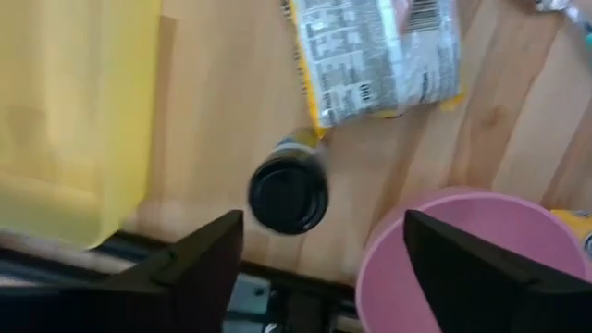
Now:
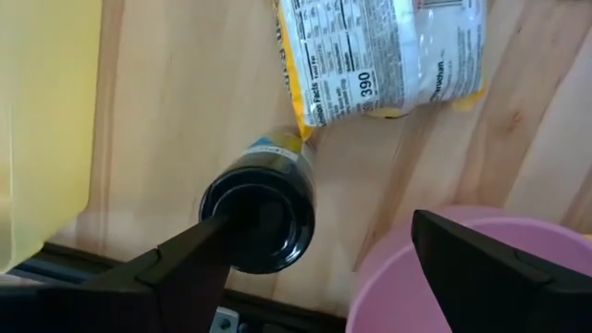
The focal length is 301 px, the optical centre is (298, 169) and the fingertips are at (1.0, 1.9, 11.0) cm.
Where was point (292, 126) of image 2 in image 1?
[309, 128]
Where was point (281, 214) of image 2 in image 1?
[304, 191]
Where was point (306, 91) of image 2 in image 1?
[320, 100]
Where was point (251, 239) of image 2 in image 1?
[284, 209]
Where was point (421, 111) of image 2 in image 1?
[415, 112]
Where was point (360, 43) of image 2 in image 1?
[360, 62]
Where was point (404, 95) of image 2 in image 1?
[397, 100]
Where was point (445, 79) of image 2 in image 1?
[430, 86]
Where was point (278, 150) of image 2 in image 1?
[300, 146]
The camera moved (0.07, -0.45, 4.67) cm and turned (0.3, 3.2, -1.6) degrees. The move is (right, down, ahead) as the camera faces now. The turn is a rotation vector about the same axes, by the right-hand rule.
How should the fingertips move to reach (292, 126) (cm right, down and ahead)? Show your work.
In image 1: (309, 128)
Lens distortion: small
With the camera's turn undone = (309, 128) rotated by (-0.3, -3.2, 1.6) degrees = (293, 130)
Disparity in y = 130 - 126 = 4 px, too small to triangulate
Estimated depth: about 20.4 cm
Right of the camera = (x - centre x) * depth / focal length = (292 - 298) * 20.4 / 301 = -0.4 cm
Down from the camera = (y - centre y) * depth / focal length = (126 - 169) * 20.4 / 301 = -2.9 cm
Offset = (right, down, depth) - fingertips = (-0.4, -2.9, 20.4) - (1.0, 1.9, 11.0) = (-1.4, -4.8, 9.4) cm
Is that point where the fingertips would close? no
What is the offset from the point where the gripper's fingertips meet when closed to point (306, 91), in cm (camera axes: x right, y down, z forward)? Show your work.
In image 1: (320, 100)
Lens distortion: small
With the camera's turn undone = (320, 100) rotated by (-0.3, -3.2, 1.6) degrees = (305, 102)
Disparity in y = 102 - 91 = 11 px
Pixels from centre = 102 - 169 = -67 px
Depth = (focal length * move down - pixels from centre * move ahead) / disparity = (301 * (-0.45) - (-67) * 4.67) / 11 = (-135.45 - (-312.89)) / 11 = 177.44 / 11 = 16.1 cm
Right of the camera = (x - centre x) * depth / focal length = (306 - 298) * 16.1 / 301 = 0.4 cm
Down from the camera = (y - centre y) * depth / focal length = (91 - 169) * 16.1 / 301 = -4.2 cm
Offset = (right, down, depth) - fingertips = (0.4, -4.2, 16.1) - (1.0, 1.9, 11.0) = (-0.6, -6.1, 5.1) cm
Is that point where the fingertips would close? no
